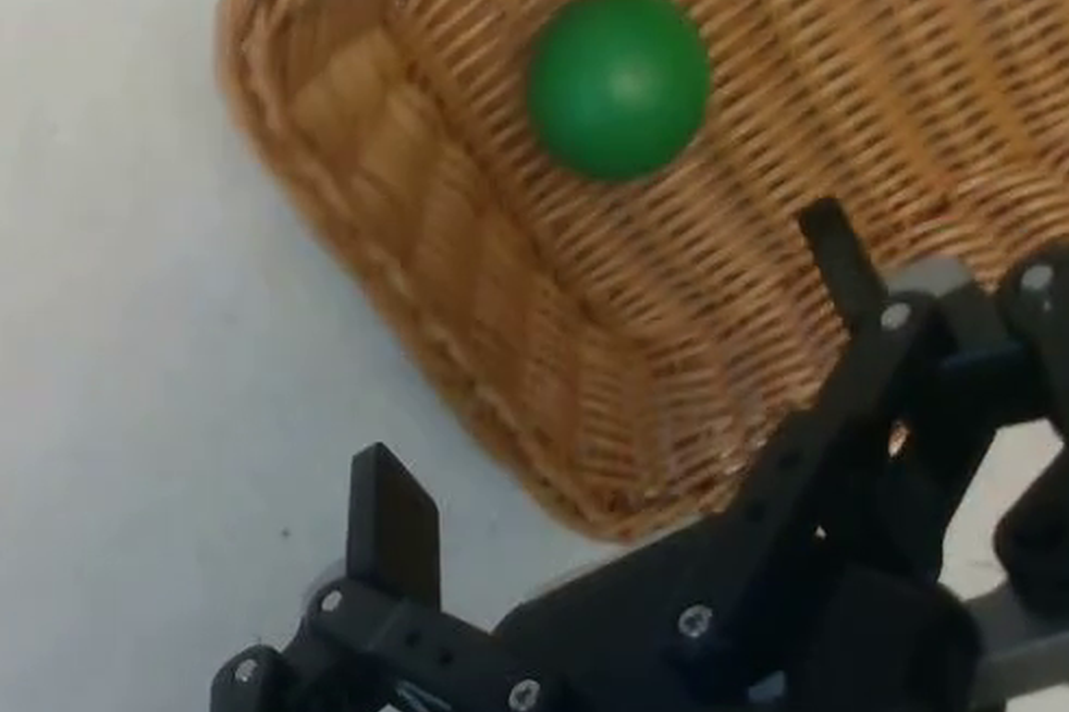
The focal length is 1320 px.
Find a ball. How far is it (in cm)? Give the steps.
Location: (617, 79)
Opposite edges: (527, 86), (710, 86)
Apparent size = 710 - 527 = 183 px
Physical size ≈ 4.5 cm
Distance = focal length · physical size / apparent size = 1320 · 4.5 / 183 = 32.5 cm
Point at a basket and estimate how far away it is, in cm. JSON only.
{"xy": [458, 273], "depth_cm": 33.9}
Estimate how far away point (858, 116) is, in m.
0.345
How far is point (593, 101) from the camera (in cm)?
32.0
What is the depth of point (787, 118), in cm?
34.5
